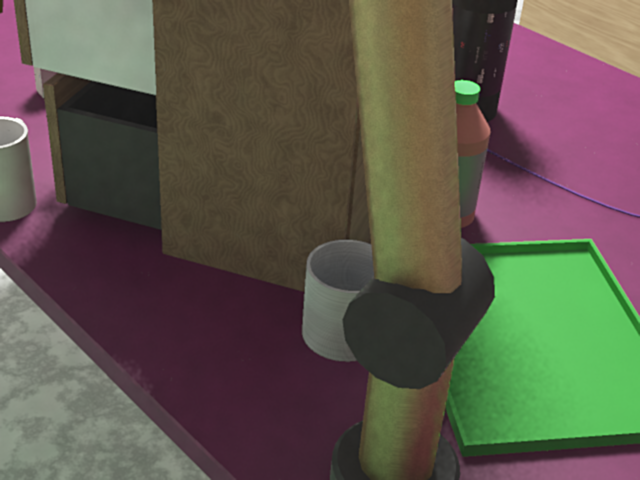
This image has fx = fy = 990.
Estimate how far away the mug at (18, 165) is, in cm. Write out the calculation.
True span ≈ 10.7 cm
Edges: (18, 119), (18, 218)
Span in the image = 218 - 119 = 99 px
Depth = focal length · true span / span in the image = 990 · 10.7 / 99 = 107.0 cm
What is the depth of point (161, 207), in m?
1.004
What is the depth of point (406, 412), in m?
0.711
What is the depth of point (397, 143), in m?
0.595
